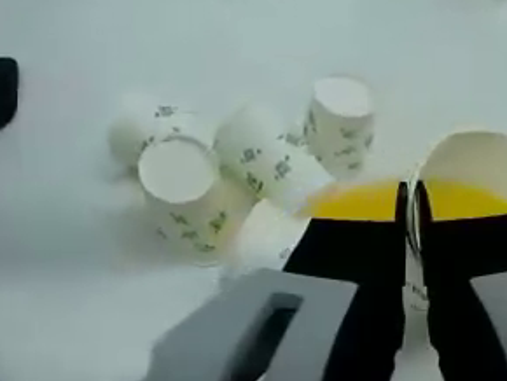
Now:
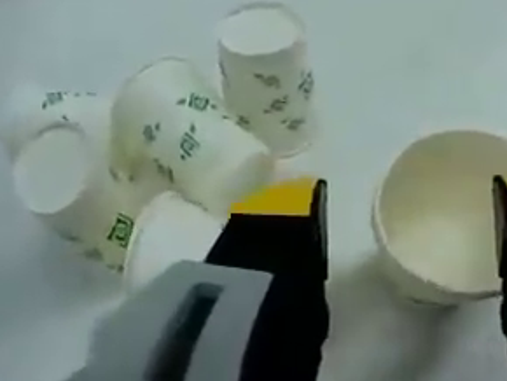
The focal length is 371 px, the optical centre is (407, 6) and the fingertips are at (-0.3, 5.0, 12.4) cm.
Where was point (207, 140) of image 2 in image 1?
[295, 168]
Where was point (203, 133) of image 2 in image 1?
[293, 163]
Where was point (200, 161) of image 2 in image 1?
[287, 182]
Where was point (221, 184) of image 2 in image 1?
[299, 199]
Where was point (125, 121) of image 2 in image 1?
[230, 142]
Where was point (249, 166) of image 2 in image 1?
[322, 192]
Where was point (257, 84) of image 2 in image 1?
[339, 135]
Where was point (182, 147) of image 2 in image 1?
[277, 170]
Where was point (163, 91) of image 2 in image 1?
[266, 127]
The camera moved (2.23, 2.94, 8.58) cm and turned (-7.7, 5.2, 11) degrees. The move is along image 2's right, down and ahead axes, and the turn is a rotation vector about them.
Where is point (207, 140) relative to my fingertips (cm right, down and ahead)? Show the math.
Same point in image 1: (295, 168)
Lens distortion: too large to triangulate
Depth ≈ 16.2 cm
Right of the camera ≈ -10.3 cm
Down from the camera ≈ 6.9 cm
From the fingertips = (right, down, depth) - fingertips = (-10.3, 6.9, 16.2) - (-0.3, 5.0, 12.4) = (-10.0, 1.9, 3.8) cm
Between the fingers? no
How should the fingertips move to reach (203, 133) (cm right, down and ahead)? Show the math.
Same point in image 1: (293, 163)
Lens distortion: too large to triangulate
Depth ≈ 16.3 cm
Right of the camera ≈ -10.5 cm
Down from the camera ≈ 6.6 cm
From the fingertips = (right, down, depth) - fingertips = (-10.5, 6.6, 16.3) - (-0.3, 5.0, 12.4) = (-10.2, 1.6, 3.9) cm
Between the fingers? no
